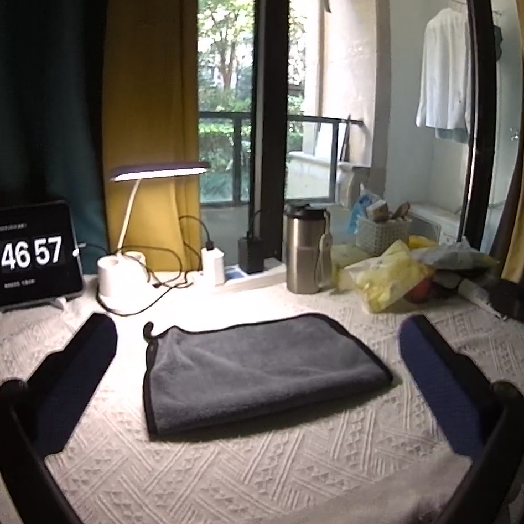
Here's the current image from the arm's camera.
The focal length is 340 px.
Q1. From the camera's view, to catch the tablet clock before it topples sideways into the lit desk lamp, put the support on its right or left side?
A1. right

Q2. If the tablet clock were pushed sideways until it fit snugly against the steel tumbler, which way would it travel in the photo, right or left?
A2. right

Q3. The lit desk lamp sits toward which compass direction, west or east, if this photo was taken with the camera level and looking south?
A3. east

